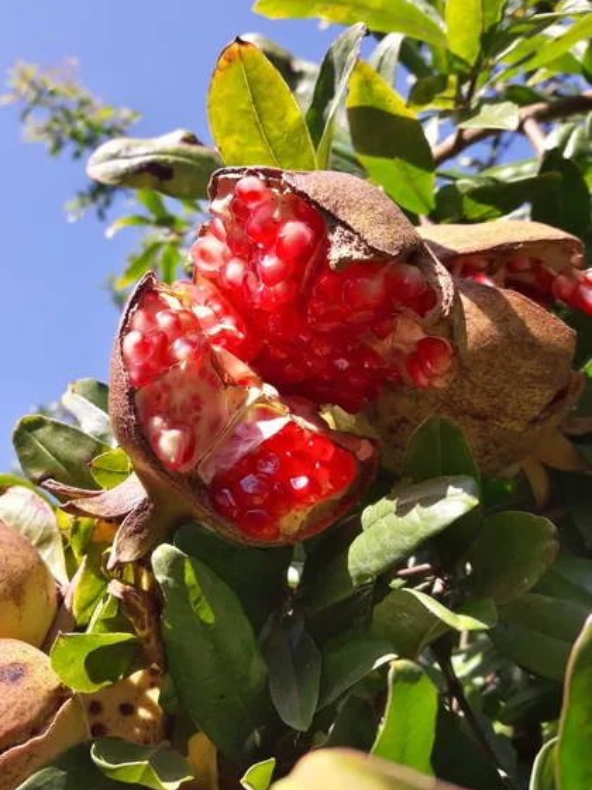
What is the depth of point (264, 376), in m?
0.199
